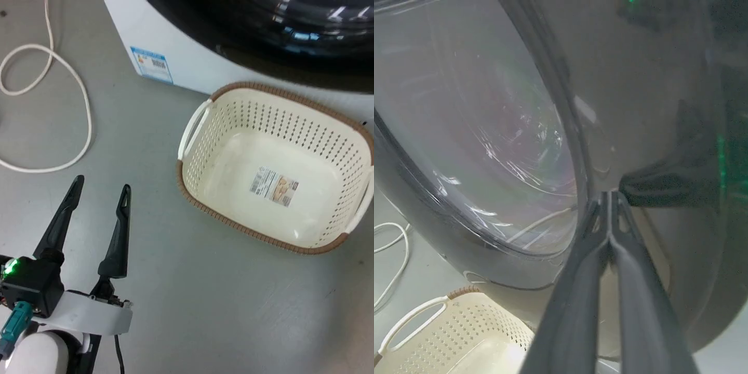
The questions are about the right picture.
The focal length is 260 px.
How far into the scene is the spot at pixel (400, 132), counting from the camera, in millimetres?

It's 338 millimetres away.

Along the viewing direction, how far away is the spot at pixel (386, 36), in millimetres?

Looks like 254 millimetres.

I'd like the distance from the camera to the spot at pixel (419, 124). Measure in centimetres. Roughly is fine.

Its depth is about 32 centimetres.

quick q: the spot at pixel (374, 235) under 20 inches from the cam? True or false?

False.

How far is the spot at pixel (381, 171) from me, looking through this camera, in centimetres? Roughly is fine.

About 36 centimetres from the camera.

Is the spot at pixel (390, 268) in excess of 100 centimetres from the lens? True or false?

False.

